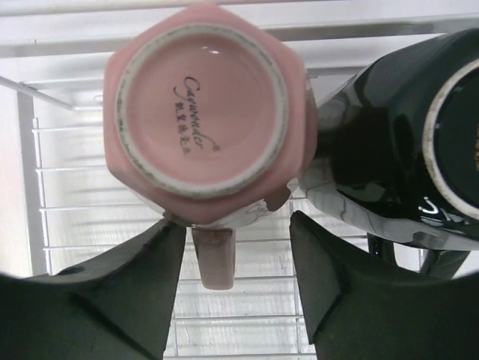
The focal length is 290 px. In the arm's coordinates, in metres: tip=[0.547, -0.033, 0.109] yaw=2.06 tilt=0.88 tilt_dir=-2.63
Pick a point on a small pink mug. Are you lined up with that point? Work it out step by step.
Small pink mug: pixel (210, 108)
Spot straight below the gripper: (241, 203)
Gap right in the image ~ -0.005 m
Gap up in the image ~ 0.038 m
Image right, in the arm's axes = (cos(yaw), sin(yaw)) = (cos(2.06), sin(2.06)) = (-0.470, 0.883)
Image up, in the arm's axes = (-sin(yaw), cos(yaw)) = (-0.883, -0.470)
Move = gap right * image right + gap up * image up = -0.005 * (-0.470, 0.883) + 0.038 * (-0.883, -0.470) = (-0.031, -0.022) m
Target = tip + move = (0.547, -0.033) + (-0.031, -0.022) = (0.516, -0.055) m
Distance to move = sqrt((-0.031)**2 + (-0.022)**2) = 0.038 m
Lined up (within 0.02 m)? 0.038 >= 0.02, so no
